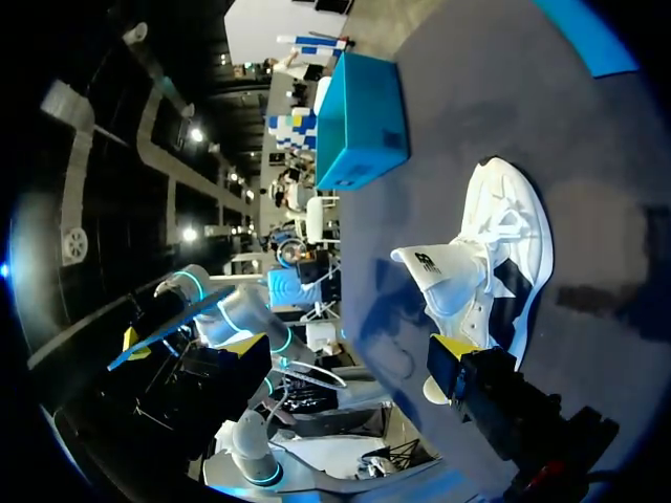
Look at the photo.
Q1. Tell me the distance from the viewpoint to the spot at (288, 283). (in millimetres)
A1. roughly 3147 mm

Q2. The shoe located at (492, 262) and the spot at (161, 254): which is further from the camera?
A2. the spot at (161, 254)

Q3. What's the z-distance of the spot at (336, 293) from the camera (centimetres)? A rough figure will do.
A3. roughly 351 cm

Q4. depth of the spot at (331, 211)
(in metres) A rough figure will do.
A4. roughly 3.78 m

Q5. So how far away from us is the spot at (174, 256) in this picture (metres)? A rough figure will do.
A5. roughly 4.75 m

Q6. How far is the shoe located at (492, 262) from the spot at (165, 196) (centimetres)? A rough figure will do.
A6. roughly 667 cm

